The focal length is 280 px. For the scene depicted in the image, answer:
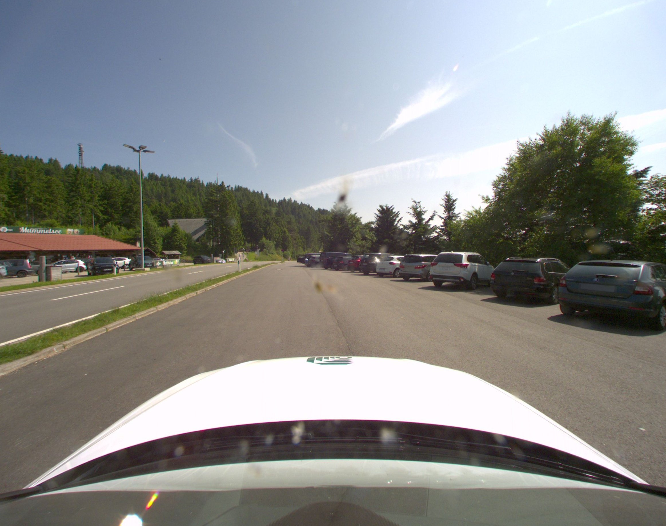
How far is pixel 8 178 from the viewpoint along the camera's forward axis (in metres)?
58.8

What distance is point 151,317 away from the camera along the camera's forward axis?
665 cm

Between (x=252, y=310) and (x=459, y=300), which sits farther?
(x=459, y=300)

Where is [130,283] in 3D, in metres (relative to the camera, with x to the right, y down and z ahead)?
(-10.81, 1.09, 14.53)

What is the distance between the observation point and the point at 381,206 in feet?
110

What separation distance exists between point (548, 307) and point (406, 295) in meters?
4.05

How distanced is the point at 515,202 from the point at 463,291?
22.8ft

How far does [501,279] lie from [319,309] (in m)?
6.34

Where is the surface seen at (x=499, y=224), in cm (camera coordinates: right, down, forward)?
(1002, -230, 1697)

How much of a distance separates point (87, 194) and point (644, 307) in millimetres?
103827

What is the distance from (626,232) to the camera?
13714 mm

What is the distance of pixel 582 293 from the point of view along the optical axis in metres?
6.64

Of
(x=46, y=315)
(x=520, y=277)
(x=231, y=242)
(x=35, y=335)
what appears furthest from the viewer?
(x=231, y=242)

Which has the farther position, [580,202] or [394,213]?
[394,213]

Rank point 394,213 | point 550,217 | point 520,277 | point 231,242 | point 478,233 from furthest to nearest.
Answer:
point 231,242
point 394,213
point 478,233
point 550,217
point 520,277

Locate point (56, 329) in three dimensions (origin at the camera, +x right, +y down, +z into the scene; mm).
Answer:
(-5169, 1218, 5090)

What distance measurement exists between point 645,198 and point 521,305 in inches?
420

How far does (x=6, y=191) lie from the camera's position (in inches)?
2638

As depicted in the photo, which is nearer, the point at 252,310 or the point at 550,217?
the point at 252,310

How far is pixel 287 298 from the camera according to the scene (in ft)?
30.8

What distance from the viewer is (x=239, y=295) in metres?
10.1

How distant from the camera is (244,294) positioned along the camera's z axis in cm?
1027

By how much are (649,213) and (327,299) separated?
1590 centimetres
